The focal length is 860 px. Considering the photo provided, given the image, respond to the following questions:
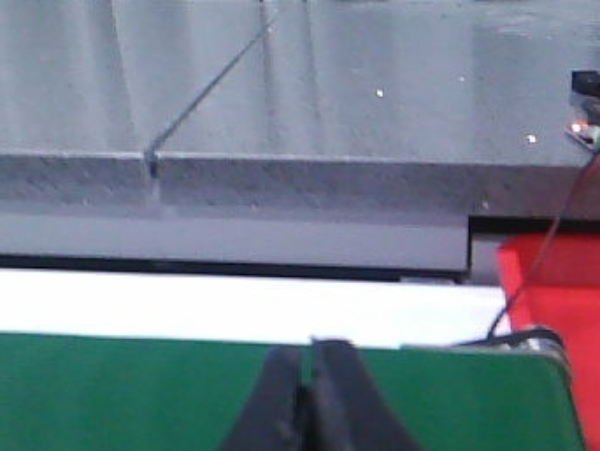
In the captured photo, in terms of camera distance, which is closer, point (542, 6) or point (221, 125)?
point (221, 125)

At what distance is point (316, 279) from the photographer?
25.39 inches

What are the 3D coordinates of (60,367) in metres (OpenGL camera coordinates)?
(-0.112, -0.066, -0.411)

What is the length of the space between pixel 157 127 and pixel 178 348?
0.273m

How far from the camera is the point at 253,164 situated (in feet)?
1.944

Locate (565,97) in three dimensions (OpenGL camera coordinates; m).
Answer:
(0.216, 0.104, -0.699)

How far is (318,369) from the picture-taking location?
10.6 centimetres

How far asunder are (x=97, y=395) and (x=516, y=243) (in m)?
0.323

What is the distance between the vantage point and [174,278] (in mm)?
641

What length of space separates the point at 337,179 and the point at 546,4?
600mm

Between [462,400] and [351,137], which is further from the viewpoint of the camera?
[351,137]

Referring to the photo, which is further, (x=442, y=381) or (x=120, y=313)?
(x=120, y=313)

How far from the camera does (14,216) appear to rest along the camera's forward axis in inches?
25.53

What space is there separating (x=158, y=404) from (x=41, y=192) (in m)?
0.288

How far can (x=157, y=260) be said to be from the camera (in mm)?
655

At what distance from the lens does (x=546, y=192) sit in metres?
0.571

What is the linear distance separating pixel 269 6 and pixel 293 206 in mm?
558

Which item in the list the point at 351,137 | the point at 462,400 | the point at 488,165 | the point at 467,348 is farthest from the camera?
the point at 351,137

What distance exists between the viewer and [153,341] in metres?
0.427

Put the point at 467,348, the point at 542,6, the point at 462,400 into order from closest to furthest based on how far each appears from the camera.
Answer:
1. the point at 462,400
2. the point at 467,348
3. the point at 542,6

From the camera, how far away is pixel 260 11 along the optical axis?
105.4 cm

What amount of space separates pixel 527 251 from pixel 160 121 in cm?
29.1

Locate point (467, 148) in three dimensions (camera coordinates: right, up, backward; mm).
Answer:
(116, 54, -597)
